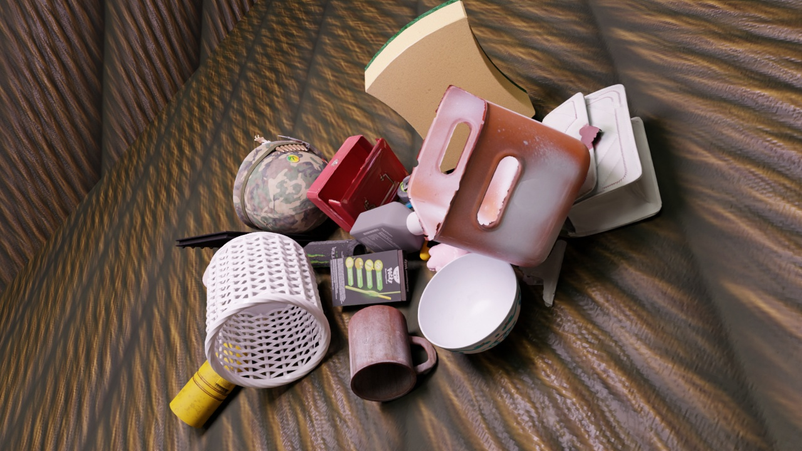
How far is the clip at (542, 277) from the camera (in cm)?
77.8
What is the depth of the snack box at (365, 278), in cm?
94.5
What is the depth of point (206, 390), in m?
0.98
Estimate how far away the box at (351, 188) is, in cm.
107.9
